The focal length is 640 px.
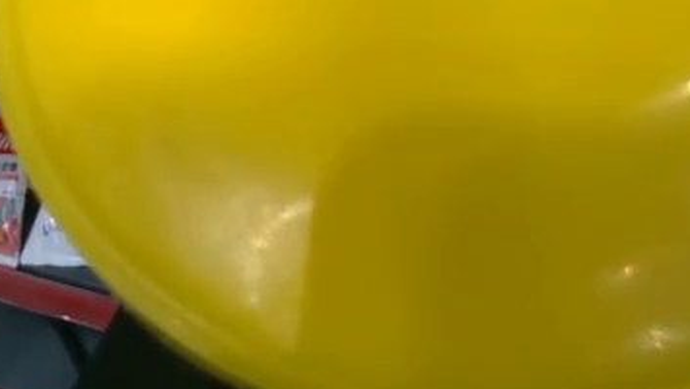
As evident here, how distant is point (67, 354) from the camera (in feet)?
3.304

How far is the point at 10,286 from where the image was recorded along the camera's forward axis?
671 mm

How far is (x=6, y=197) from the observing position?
675 millimetres

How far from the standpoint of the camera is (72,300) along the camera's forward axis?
662mm

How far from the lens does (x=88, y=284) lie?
661mm

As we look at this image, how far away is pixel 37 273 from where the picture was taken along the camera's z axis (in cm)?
66.2

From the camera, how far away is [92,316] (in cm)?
67.1
